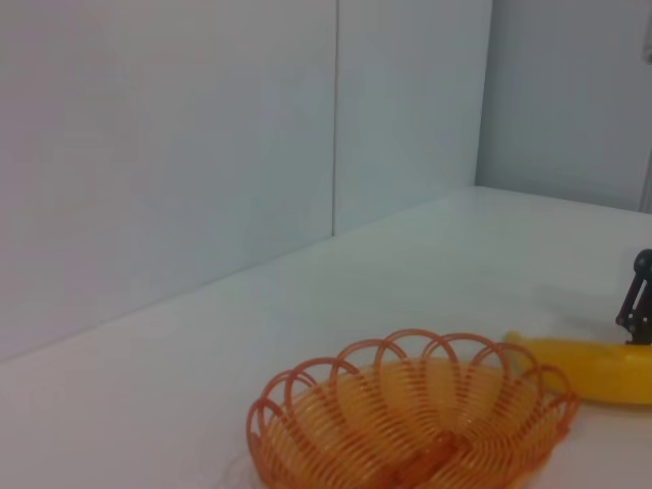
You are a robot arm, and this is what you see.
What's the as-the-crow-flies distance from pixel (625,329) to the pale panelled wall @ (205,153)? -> About 369 millimeters
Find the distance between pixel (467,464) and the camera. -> About 320 millimeters
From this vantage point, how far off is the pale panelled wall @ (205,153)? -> About 526 millimeters
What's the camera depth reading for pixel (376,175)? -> About 748 millimeters
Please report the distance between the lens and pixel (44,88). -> About 406 millimeters
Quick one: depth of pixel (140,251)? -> About 496 millimeters
